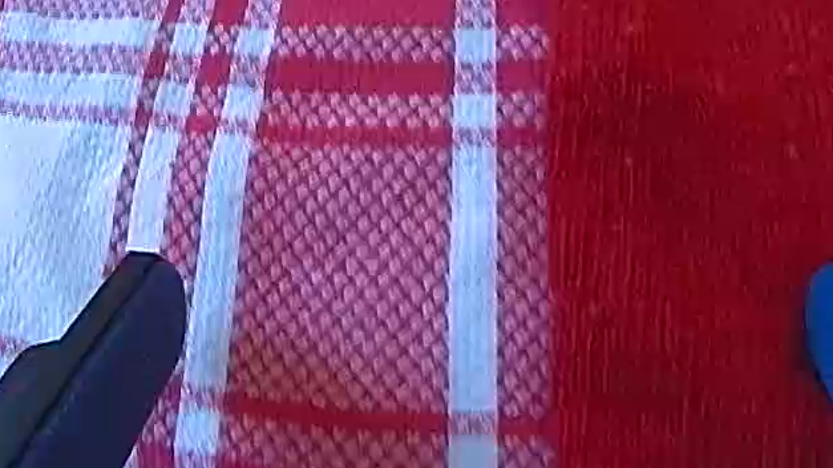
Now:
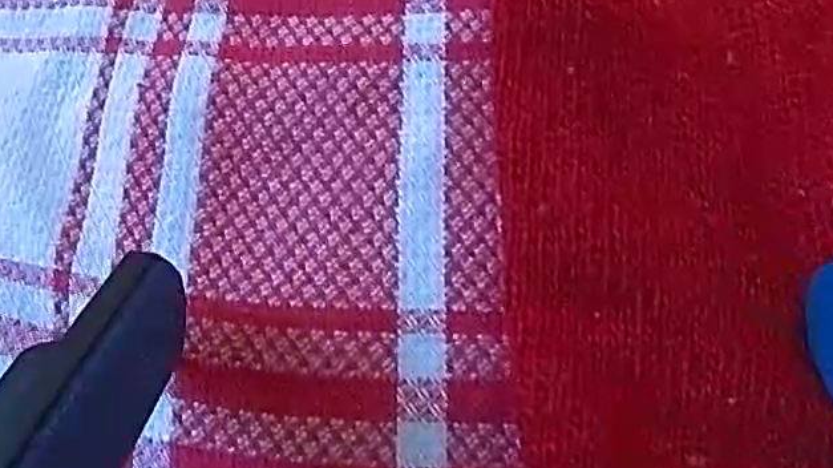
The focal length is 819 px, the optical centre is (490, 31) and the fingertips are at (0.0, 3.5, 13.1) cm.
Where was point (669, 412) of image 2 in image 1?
out of view
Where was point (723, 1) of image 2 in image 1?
[784, 84]
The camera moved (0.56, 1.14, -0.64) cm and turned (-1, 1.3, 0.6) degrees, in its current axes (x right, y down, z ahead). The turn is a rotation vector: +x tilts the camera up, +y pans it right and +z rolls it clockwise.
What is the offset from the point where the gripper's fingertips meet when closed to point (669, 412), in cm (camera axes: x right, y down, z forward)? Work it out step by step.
In image 1: out of view, so can't triangulate
Depth ≈ 9.9 cm
Right of the camera ≈ 2.4 cm
Down from the camera ≈ 5.1 cm
Offset = (right, down, depth) − fingertips = (2.4, 5.1, 9.9) − (0.0, 3.5, 13.1) = (2.4, 1.6, -3.2) cm
Between the fingers? maybe
